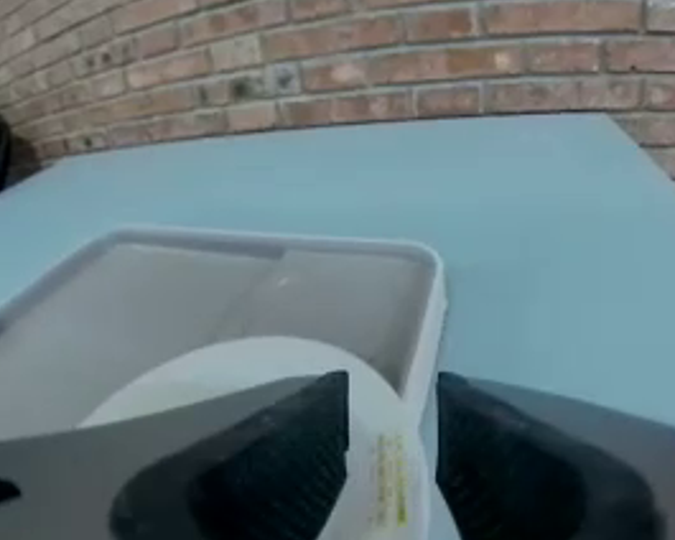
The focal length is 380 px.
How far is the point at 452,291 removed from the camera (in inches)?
9.49

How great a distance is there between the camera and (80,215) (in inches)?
19.88

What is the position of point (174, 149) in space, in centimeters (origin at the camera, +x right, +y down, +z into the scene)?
(-32.5, -22.5, 71.4)

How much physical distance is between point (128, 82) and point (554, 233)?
85.6 cm

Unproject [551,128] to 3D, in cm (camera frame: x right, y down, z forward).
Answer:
(28.3, -18.0, 43.5)

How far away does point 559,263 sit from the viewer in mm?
234

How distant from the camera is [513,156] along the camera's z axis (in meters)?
0.39

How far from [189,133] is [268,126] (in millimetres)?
194

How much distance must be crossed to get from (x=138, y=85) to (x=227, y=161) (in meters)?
0.37

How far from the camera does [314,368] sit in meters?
0.18

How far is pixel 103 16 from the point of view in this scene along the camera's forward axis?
0.65 m

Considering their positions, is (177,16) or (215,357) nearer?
(215,357)

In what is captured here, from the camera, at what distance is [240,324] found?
229mm

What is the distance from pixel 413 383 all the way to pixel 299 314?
83 millimetres

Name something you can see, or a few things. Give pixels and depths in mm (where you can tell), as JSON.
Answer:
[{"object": "plate", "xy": [390, 518]}, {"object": "tray", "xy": [105, 306], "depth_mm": 275}]

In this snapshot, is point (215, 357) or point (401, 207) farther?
point (401, 207)

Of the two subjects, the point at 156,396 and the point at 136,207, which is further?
the point at 136,207

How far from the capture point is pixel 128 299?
10.93 inches
